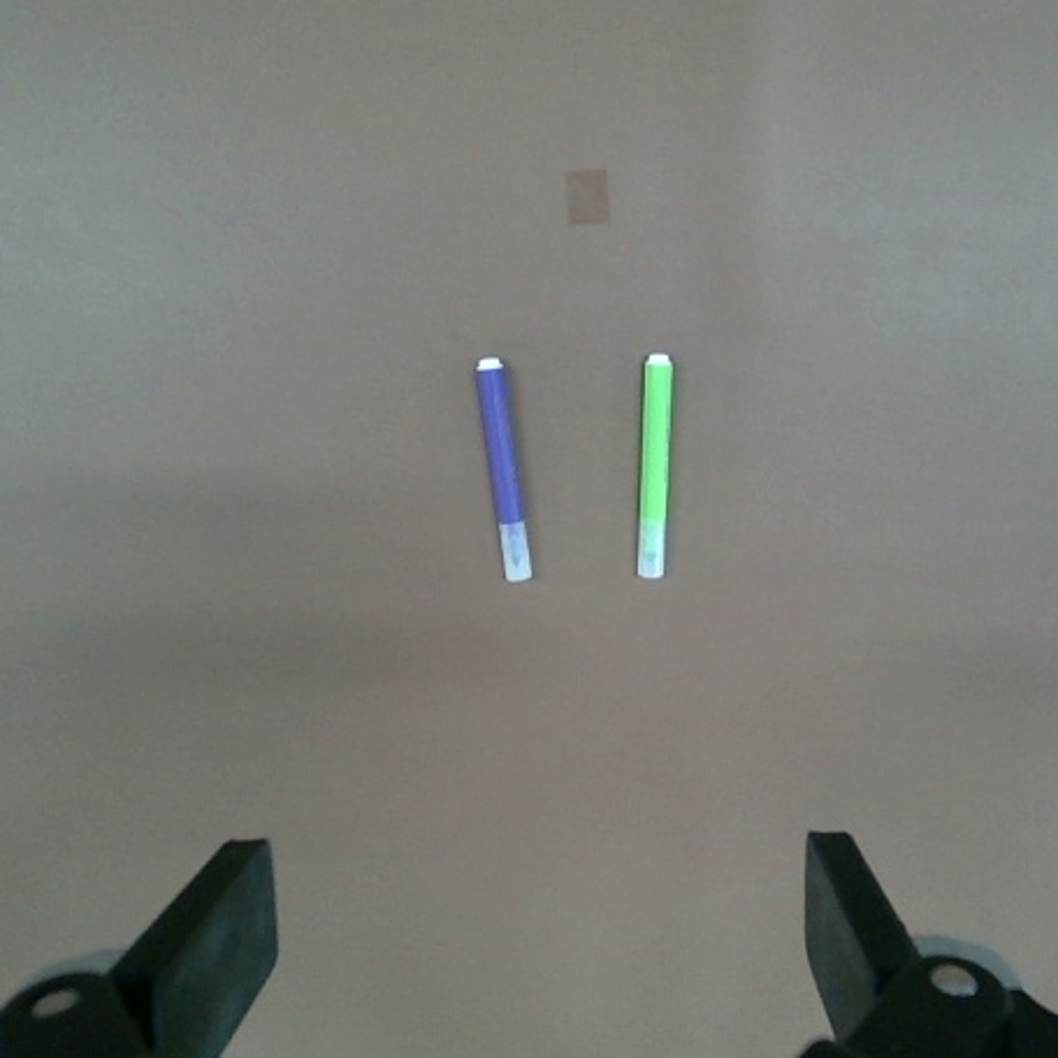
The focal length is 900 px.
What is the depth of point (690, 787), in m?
0.575
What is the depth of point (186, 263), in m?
0.517
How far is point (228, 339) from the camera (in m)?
0.524
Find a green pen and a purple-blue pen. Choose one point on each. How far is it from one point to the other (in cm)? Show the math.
Green pen: at (657, 365), depth ≈ 52.1 cm
Purple-blue pen: at (493, 386), depth ≈ 52.2 cm
Difference in the image plane ≈ 9.6 cm
Depth difference = 52.2 − 52.1 = 0.1 cm
Straight-line distance = √(difference in the image plane² + depth difference²) = √(9.6² + 0.1²) = 9.6 cm
